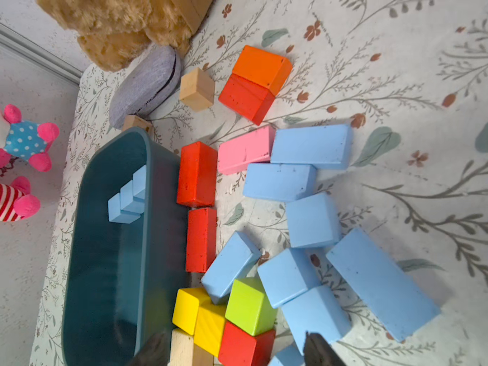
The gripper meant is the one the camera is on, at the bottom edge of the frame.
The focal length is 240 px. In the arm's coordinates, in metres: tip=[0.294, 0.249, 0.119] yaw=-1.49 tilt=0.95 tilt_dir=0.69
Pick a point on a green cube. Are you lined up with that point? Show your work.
Green cube: at (251, 305)
Going straight down, the gripper lands at: (313, 324)
Gap right in the image: about -0.047 m
Gap up in the image: about 0.008 m
Image right, in the arm's axes = (cos(yaw), sin(yaw)) = (cos(-1.49), sin(-1.49)) = (0.081, -0.997)
Image up, in the arm's axes = (-sin(yaw), cos(yaw)) = (0.997, 0.081)
Move = gap right * image right + gap up * image up = -0.047 * (0.081, -0.997) + 0.008 * (0.997, 0.081) = (0.004, 0.048) m
Target = tip + move = (0.294, 0.249) + (0.004, 0.048) = (0.298, 0.297) m
Length of the move = sqrt(0.004^2 + 0.048^2) = 0.048 m
Lined up (within 0.02 m)? 0.048 >= 0.02, so no
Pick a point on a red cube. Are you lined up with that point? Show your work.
Red cube: at (246, 350)
Going straight down, the gripper lands at: (313, 324)
Gap right in the image: about -0.052 m
Gap up in the image: about -0.022 m
Image right, in the arm's axes = (cos(yaw), sin(yaw)) = (cos(-1.49), sin(-1.49)) = (0.081, -0.997)
Image up, in the arm's axes = (-sin(yaw), cos(yaw)) = (0.997, 0.081)
Move = gap right * image right + gap up * image up = -0.052 * (0.081, -0.997) + (-0.022) * (0.997, 0.081) = (-0.026, 0.050) m
Target = tip + move = (0.294, 0.249) + (-0.026, 0.050) = (0.268, 0.299) m
Length of the move = sqrt((-0.026)^2 + 0.050^2) = 0.056 m
Lined up (within 0.02 m)? 0.056 >= 0.02, so no
